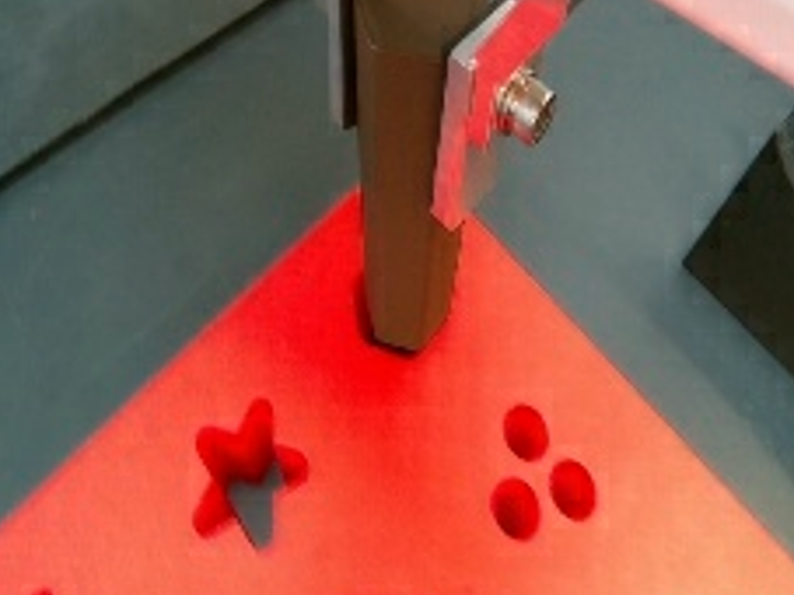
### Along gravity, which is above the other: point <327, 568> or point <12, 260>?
Of point <327, 568> and point <12, 260>, point <327, 568> is higher.

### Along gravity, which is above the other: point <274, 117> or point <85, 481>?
The one that's higher is point <85, 481>.

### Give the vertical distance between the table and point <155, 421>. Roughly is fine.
Relative to the table, the height of point <155, 421> is 49 millimetres.

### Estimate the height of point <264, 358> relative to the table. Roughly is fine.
Relative to the table, the height of point <264, 358> is 49 millimetres.

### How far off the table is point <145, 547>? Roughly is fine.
Relative to the table, the height of point <145, 547> is 49 millimetres.

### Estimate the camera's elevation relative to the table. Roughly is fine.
The lens's height over the table is 229 millimetres.

